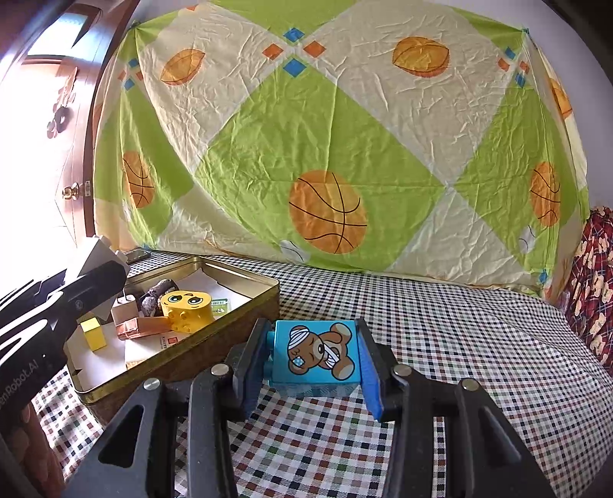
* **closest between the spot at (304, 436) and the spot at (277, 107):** spot at (304, 436)
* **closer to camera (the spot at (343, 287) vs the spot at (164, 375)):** spot at (164, 375)
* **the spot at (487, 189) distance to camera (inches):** 14.4
